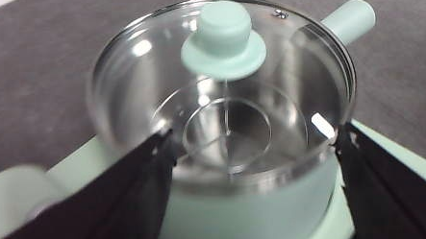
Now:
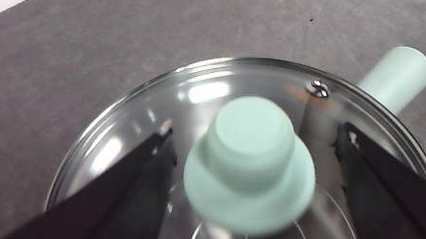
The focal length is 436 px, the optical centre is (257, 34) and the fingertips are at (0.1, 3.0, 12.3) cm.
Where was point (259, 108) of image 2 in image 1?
[229, 5]
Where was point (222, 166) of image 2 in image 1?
[205, 38]
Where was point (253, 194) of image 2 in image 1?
[224, 57]
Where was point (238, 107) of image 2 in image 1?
[217, 4]
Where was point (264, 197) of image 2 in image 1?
[232, 59]
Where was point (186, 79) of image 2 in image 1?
[188, 11]
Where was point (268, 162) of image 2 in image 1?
[233, 34]
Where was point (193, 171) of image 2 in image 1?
[188, 49]
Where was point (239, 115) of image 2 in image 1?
[217, 8]
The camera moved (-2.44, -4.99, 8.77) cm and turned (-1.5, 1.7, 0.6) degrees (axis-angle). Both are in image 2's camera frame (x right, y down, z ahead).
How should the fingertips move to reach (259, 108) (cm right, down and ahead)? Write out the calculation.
In image 1: (229, 5)
Lens distortion: small
With the camera's turn undone = (229, 5) rotated by (1.5, -1.7, -0.6) degrees = (216, -6)
Parallax in y = -6 − 108 = -114 px
Pixels from centre = -6 − 34 = -40 px
Depth = (focal length × move down − pixels from centre × move ahead) / parallax = (436 × (-4.99) − (-40) × 8.77) / (-114) = (-2175.64 − (-350.8)) / (-114) = -1824.84 / (-114) = 16.0 cm
Right of the camera = (x − centre x) × depth / focal length = (259 − 257) × 16.0 / 436 = 0.1 cm
Down from the camera = (y − centre y) × depth / focal length = (108 − 34) × 16.0 / 436 = 2.7 cm
Offset = (right, down, depth) − fingertips = (0.1, 2.7, 16.0) − (0.1, 3.0, 12.3) = (0.0, -0.3, 3.7) cm
Between the fingers? no
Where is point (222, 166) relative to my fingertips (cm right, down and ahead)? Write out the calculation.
In image 1: (205, 38)
Lens distortion: small
With the camera's turn undone = (205, 38) rotated by (1.5, -1.7, -0.6) degrees = (192, 27)
Parallax in y = 27 − 166 = -139 px
Pixels from centre = 27 − 34 = -7 px
Depth = (focal length × move down − pixels from centre × move ahead) / parallax = (436 × (-4.99) − (-7) × 8.77) / (-139) = (-2175.64 − (-61.39)) / (-139) = -2114.25 / (-139) = 15.2 cm
Right of the camera = (x − centre x) × depth / focal length = (222 − 257) × 15.2 / 436 = -1.2 cm
Down from the camera = (y − centre y) × depth / focal length = (166 − 34) × 15.2 / 436 = 4.6 cm
Offset = (right, down, depth) − fingertips = (-1.2, 4.6, 15.2) − (0.1, 3.0, 12.3) = (-1.3, 1.6, 2.9) cm
Between the fingers? no
